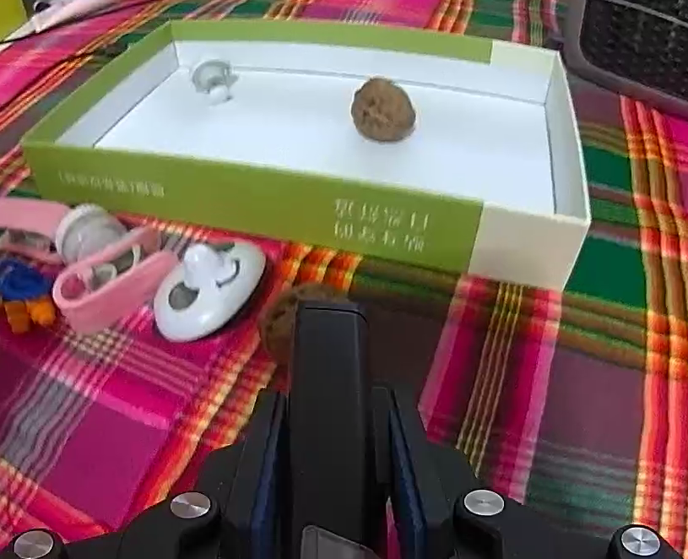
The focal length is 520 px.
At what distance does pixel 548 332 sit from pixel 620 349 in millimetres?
28

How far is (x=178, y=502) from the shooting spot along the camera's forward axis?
0.077m

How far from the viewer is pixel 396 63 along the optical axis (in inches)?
10.87

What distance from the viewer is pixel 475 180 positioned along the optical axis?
0.223 m

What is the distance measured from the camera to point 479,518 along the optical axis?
0.074 metres

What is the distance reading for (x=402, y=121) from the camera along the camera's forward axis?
0.231 meters

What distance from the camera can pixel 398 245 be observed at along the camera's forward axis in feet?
0.602

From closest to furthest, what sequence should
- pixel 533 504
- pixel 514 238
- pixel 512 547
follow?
pixel 512 547 → pixel 533 504 → pixel 514 238

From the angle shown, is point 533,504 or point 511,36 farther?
point 511,36

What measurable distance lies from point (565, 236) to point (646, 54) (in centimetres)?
18.7

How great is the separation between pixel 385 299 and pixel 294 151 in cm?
9.9

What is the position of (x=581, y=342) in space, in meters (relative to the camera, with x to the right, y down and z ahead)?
(0.083, 0.022, 0.167)

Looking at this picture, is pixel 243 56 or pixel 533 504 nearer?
pixel 533 504

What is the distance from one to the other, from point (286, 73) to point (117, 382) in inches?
8.42

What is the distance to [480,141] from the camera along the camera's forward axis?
0.802ft

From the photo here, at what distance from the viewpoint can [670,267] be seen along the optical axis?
189 millimetres

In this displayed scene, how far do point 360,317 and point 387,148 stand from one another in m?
0.141

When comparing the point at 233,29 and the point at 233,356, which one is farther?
the point at 233,29

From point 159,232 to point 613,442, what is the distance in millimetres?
187

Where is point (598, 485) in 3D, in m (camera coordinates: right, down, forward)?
(0.076, 0.062, 0.133)

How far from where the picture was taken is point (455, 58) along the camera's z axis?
0.265 metres

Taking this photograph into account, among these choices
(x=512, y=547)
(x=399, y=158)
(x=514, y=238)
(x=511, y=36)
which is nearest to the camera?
(x=512, y=547)

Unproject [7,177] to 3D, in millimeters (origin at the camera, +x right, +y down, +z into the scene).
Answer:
(-190, -57, 245)
